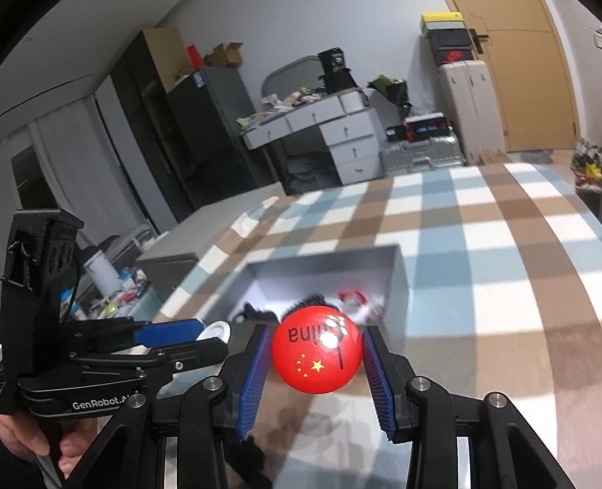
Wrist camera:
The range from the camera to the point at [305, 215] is 57.3 cm.
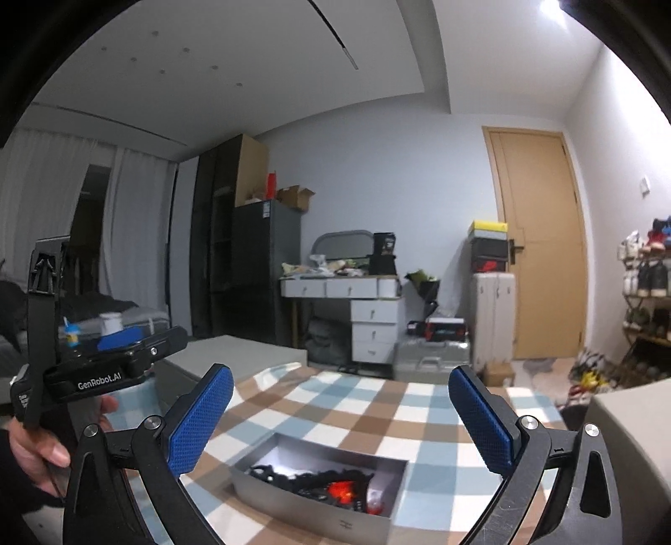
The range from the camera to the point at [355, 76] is 168.8 cm.
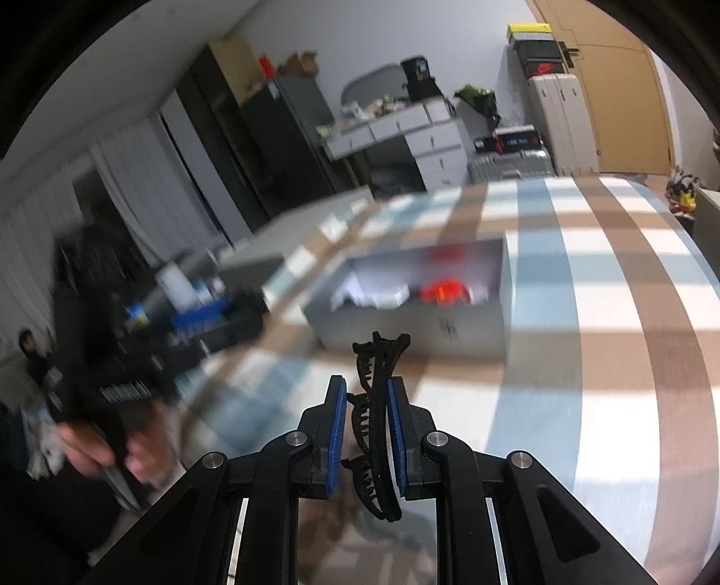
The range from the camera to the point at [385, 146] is 193.4 cm.
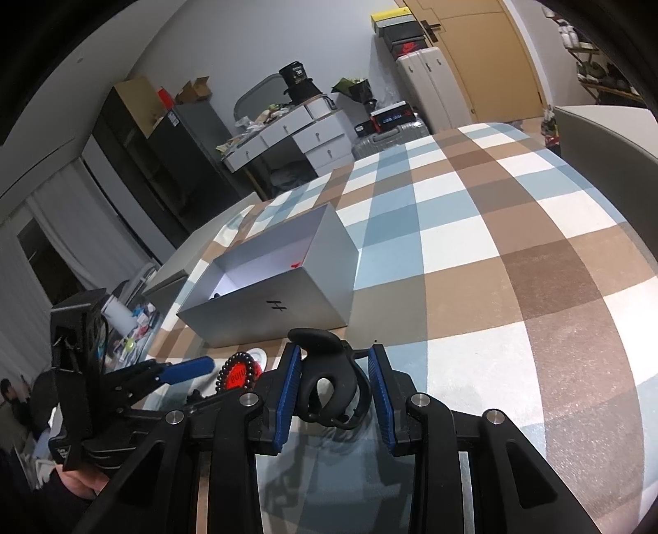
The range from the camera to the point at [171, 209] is 217.1 cm.
